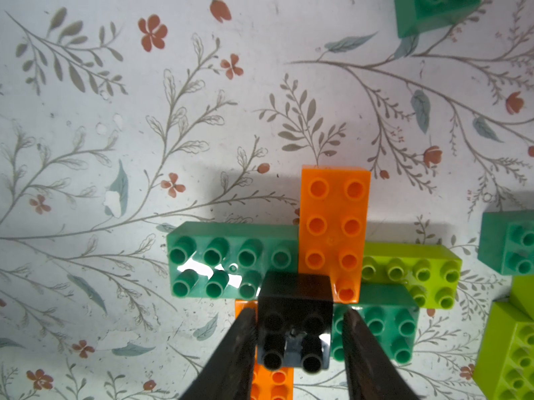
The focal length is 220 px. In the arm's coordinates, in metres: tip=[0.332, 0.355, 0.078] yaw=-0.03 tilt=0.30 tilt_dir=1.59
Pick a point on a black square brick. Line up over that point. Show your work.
Black square brick: at (296, 332)
Where the gripper would land: (301, 323)
Gap right in the image ≈ -0.002 m
Gap up in the image ≈ -0.001 m
Image right, in the arm's axes = (cos(yaw), sin(yaw)) = (cos(-0.03), sin(-0.03)) = (1.000, -0.030)
Image up, in the arm's axes = (-sin(yaw), cos(yaw)) = (0.030, 1.000)
Move = gap right × image right + gap up × image up = -0.002 × (1.000, -0.030) + (-0.001) × (0.030, 1.000) = (-0.002, -0.001) m
Target = tip + move = (0.332, 0.355) + (-0.002, -0.001) = (0.330, 0.354) m
Distance to move = √((-0.002)² + (-0.001)²) = 0.002 m
Lined up before the move (within 0.02 m)? 0.002 < 0.02, so yes
